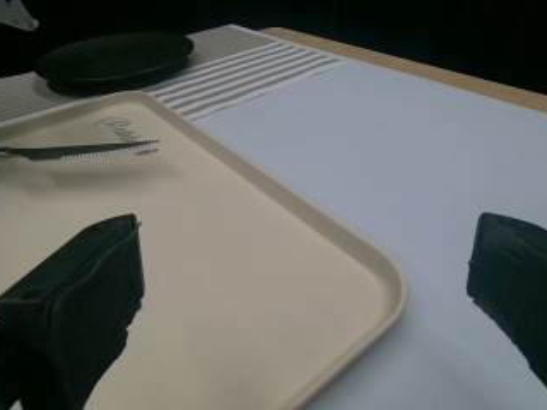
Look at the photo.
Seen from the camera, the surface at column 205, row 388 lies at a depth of 168 millimetres.
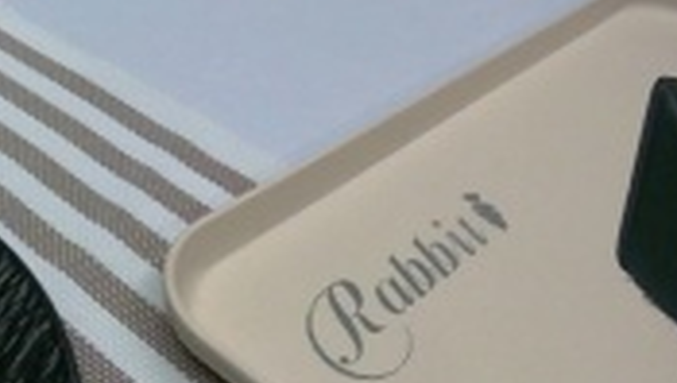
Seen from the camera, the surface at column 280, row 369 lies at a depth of 223 millimetres.
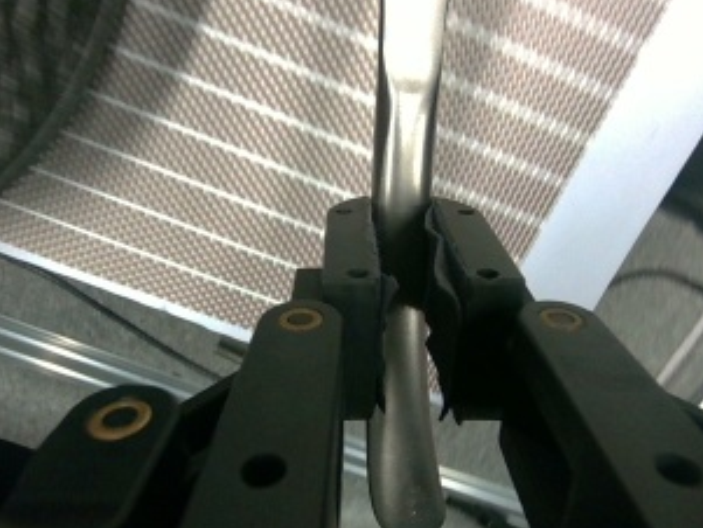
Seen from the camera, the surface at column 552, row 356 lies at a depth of 67 millimetres.
